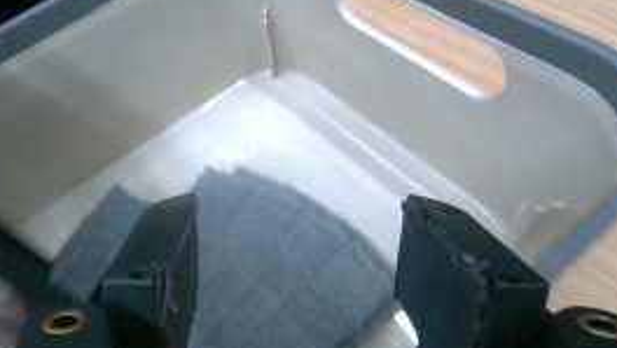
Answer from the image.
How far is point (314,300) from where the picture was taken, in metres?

~0.18 m.

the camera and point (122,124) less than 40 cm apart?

Yes.

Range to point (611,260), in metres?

~0.21 m.

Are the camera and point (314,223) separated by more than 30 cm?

No.

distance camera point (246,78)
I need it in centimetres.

~28 cm.

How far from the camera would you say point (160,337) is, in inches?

~3 in.

